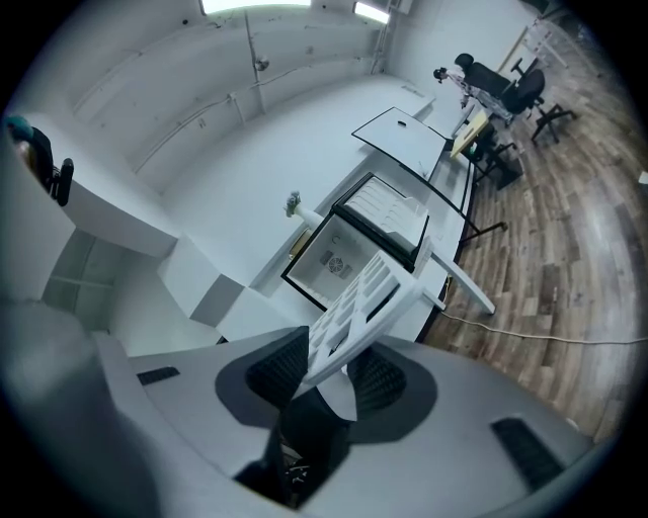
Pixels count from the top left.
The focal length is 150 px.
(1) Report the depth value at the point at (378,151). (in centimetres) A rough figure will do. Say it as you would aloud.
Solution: one hundred forty centimetres
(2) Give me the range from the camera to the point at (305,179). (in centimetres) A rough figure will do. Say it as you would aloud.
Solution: one hundred twenty-four centimetres
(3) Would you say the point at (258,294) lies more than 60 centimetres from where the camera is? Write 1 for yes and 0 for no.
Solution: 1
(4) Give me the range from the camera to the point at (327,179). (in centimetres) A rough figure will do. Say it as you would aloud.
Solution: one hundred twenty-five centimetres
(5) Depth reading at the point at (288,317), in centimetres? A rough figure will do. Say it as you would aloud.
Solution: one hundred six centimetres
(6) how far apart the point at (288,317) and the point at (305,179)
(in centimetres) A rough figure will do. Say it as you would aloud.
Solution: one hundred thirteen centimetres
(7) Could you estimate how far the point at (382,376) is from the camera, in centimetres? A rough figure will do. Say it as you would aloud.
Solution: seven centimetres
